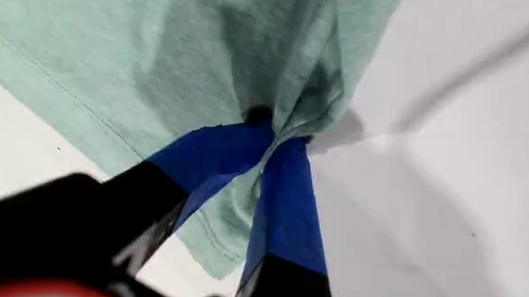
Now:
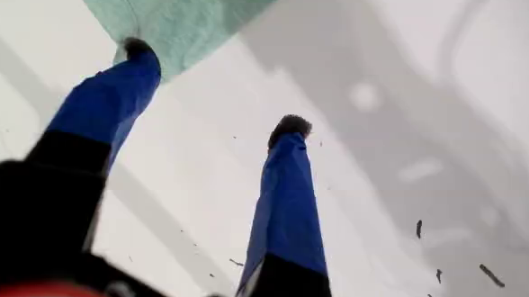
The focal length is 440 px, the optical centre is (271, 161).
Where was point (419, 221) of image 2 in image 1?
hidden
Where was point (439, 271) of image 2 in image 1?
out of view
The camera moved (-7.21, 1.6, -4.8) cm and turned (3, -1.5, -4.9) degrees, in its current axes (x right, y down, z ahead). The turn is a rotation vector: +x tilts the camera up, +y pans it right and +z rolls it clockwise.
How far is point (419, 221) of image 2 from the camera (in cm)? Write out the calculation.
Same point in image 1: hidden, so can't triangulate
Depth ≈ 21.8 cm
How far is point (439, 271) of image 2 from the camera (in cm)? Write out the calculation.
Same point in image 1: out of view, so can't triangulate
Depth ≈ 23.0 cm
